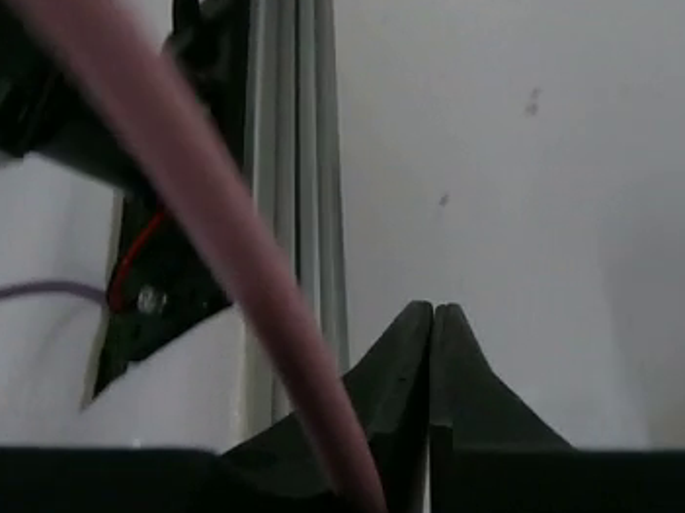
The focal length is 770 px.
farther of the spot at pixel (356, 400) and the spot at pixel (297, 82): the spot at pixel (297, 82)
farther of the spot at pixel (506, 369) and the spot at pixel (20, 73): the spot at pixel (20, 73)
the spot at pixel (401, 155) distance from viewpoint: 260 millimetres
estimated 3D distance, the spot at pixel (401, 155) to the spot at pixel (20, 73): 141 millimetres
camera-to-spot at pixel (395, 28) distance: 290 millimetres
the spot at pixel (348, 279) camera range: 257 millimetres
3D dist the spot at pixel (395, 28) to the spot at pixel (348, 279): 102 millimetres
